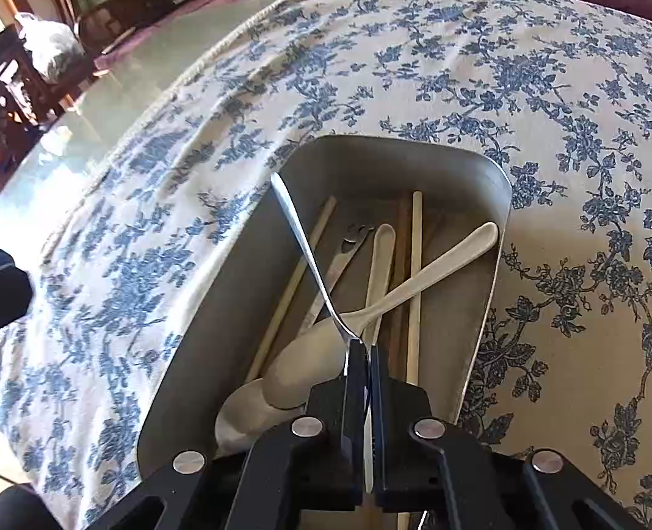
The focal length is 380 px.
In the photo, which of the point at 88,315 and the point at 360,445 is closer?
the point at 360,445

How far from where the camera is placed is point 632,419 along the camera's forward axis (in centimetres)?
12.9

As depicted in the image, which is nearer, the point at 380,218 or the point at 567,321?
the point at 567,321

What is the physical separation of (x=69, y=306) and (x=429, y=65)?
1.307ft

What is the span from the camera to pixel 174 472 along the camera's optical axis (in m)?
0.064

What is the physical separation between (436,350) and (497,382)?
0.035 metres

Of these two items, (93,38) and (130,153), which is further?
(93,38)

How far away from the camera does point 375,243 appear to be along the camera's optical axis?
0.705 feet

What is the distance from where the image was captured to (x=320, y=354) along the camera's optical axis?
181 millimetres

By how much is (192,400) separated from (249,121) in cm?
26.4

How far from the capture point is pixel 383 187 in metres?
0.225

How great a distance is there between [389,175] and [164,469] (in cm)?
19.1

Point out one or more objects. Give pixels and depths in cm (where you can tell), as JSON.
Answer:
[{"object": "cream spoon", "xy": [430, 270], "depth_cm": 18.8}, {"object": "metal spoon", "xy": [302, 240]}, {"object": "tray", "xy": [497, 191], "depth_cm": 17.2}]

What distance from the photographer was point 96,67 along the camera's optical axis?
1.210 metres

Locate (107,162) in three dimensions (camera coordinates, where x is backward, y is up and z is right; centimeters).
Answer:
(-38.4, 12.0, -26.5)

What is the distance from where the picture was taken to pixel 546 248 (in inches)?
7.56

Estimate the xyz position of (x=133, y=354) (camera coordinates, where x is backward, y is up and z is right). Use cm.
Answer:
(-22.8, -6.0, -13.2)

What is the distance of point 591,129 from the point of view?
0.227 m
